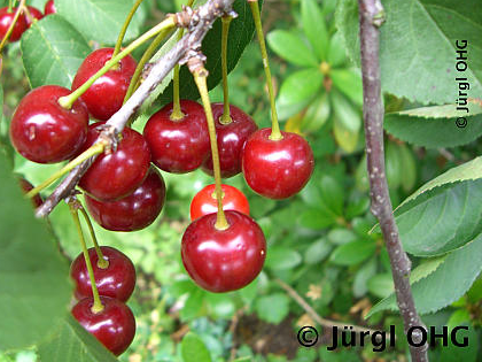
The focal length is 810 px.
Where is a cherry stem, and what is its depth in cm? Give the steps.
Pixel: (214, 145)
Opposite edges: (201, 67), (224, 229)
Size in the image = sqrt((224 - 201)^2 + (229 - 67)^2) = 164 px
Real size ≈ 4.1 cm
Depth = focal length * real size / size in the image = 810 * 4.1 / 164 = 20.2 cm
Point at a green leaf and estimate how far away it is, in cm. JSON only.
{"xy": [94, 5], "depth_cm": 31.8}
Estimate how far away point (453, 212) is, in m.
0.252
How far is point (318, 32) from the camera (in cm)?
42.3
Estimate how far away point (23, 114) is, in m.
0.196
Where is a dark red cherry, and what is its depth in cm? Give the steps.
Pixel: (224, 252)
Opposite edges: (181, 259), (265, 245)
Size in the image = sqrt((265 - 181)^2 + (259 - 245)^2) = 85 px
Real size ≈ 2.2 cm
Depth = focal length * real size / size in the image = 810 * 2.2 / 85 = 21.0 cm
